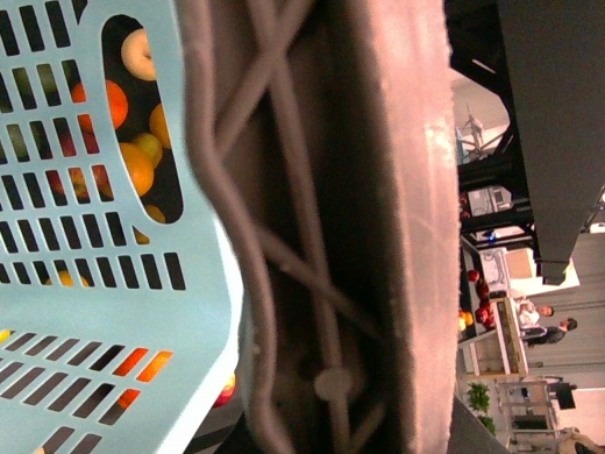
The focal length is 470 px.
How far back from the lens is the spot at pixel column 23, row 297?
29.2 cm.

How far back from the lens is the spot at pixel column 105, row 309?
27.6 cm.

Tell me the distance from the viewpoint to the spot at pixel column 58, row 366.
24.7 cm.

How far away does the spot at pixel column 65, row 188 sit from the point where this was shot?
26.1 cm.

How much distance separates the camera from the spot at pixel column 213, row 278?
25.7 cm.

